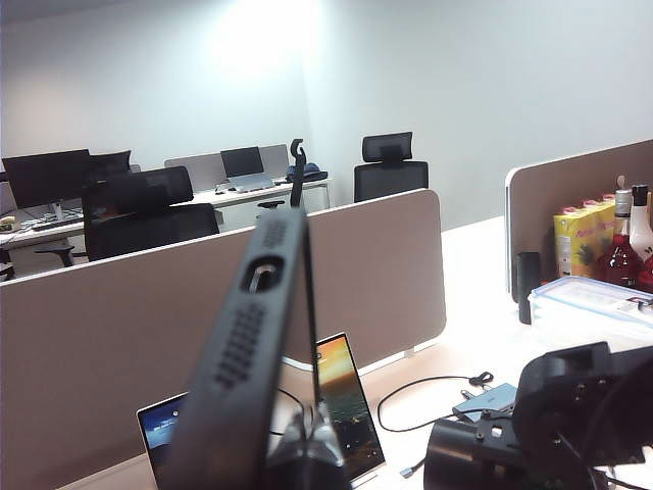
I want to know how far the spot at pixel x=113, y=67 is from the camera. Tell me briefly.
Looks like 4.31 m.
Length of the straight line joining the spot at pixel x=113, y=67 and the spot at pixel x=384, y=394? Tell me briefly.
4.49 m
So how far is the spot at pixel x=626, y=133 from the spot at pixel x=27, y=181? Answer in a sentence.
That's roughly 3.98 m.
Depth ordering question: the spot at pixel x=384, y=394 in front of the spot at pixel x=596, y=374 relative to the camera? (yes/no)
No
